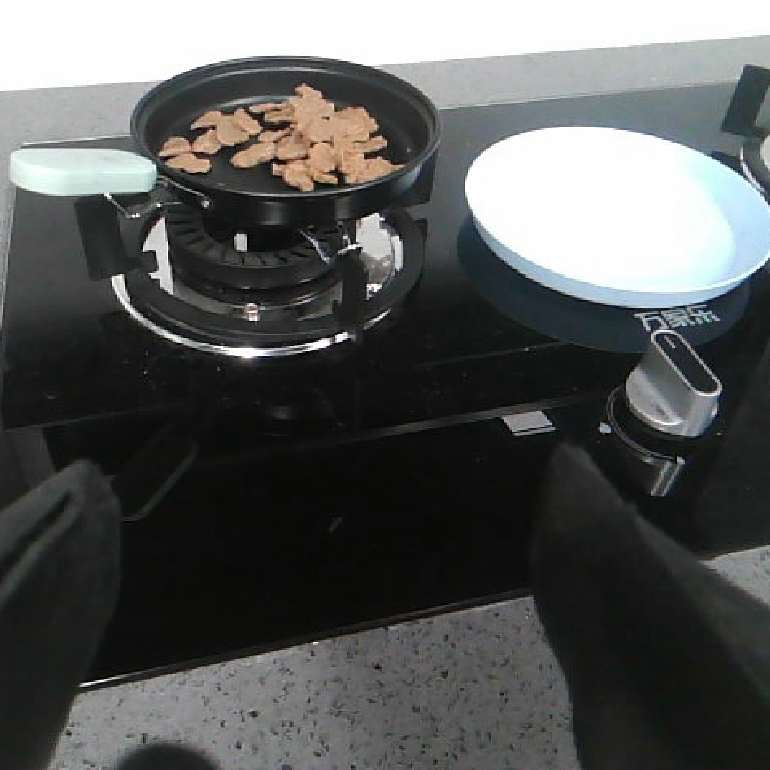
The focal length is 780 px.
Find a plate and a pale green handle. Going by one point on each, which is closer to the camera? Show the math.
Plate: at (620, 217), depth ~ 51.1 cm
Pale green handle: at (39, 169), depth ~ 31.5 cm
Comparison: 31.5 < 51.1
Answer: pale green handle
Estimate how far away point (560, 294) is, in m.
0.456
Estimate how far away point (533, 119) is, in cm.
62.3
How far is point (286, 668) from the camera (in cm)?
29.2
